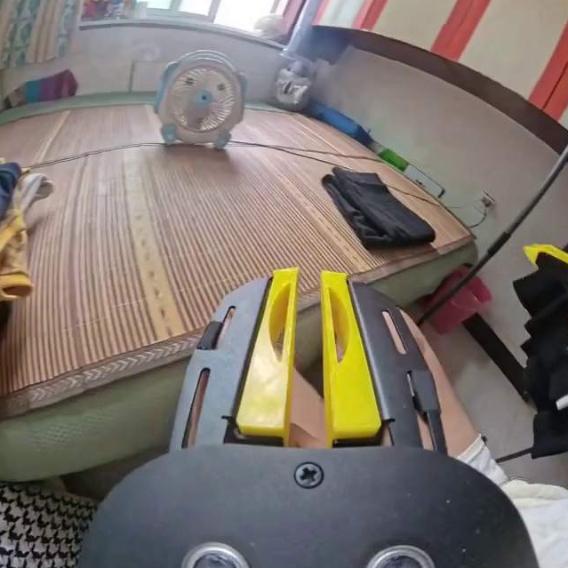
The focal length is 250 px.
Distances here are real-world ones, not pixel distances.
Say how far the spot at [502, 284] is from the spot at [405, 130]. 1.33 metres
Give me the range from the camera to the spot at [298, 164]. 0.98 metres
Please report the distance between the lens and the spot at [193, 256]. 0.50 metres
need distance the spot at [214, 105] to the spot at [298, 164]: 0.41 metres
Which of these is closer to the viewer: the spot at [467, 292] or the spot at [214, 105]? the spot at [214, 105]
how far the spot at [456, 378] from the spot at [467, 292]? 0.55 metres
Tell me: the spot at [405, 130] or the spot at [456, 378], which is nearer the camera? the spot at [456, 378]
